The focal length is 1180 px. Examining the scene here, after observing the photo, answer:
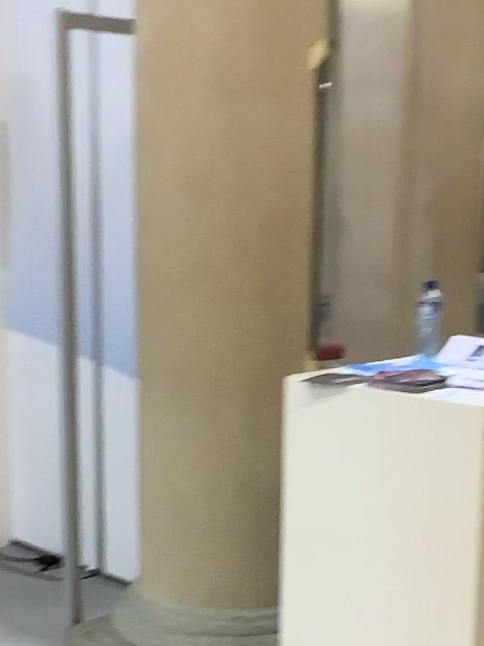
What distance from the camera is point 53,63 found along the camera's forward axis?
173 inches

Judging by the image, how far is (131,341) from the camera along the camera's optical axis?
12.6 ft

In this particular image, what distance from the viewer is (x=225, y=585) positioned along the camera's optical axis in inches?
132

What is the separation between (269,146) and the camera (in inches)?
127

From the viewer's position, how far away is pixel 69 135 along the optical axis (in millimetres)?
4351

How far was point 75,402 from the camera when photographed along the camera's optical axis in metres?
4.43

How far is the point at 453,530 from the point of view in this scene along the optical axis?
2713mm

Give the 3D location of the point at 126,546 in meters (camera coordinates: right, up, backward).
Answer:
(-0.42, -0.81, -4.22)

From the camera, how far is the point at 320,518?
3010mm

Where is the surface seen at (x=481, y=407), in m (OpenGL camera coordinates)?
(0.54, -0.19, -2.68)

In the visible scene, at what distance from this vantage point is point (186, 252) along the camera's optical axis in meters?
3.24

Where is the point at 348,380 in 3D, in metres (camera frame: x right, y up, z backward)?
(0.27, -0.14, -2.98)
